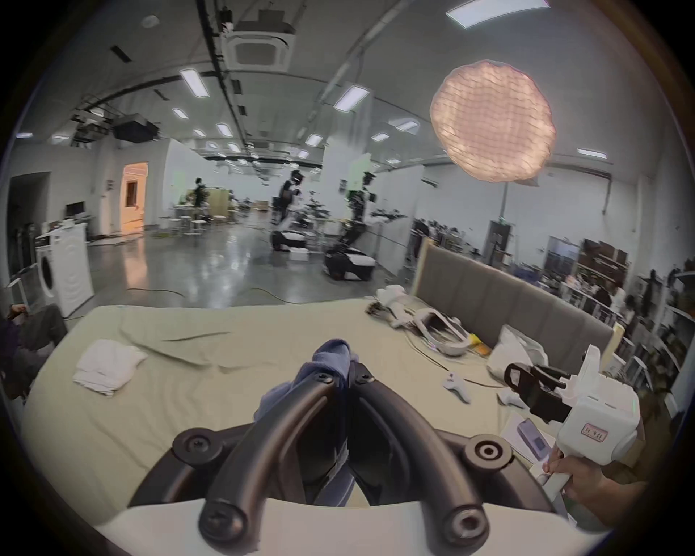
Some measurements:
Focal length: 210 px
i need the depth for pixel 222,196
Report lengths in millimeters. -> The camera is 5203 millimeters from pixel 222,196.
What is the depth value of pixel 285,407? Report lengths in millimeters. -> Depth: 66 millimeters.
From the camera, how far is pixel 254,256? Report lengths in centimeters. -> 330.1 centimeters, roughly.
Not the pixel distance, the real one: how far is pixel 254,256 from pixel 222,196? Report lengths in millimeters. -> Around 3639 millimeters, point to point.
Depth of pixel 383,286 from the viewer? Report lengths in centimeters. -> It's roughly 279.4 centimeters from the lens.
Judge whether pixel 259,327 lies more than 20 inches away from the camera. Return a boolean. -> true
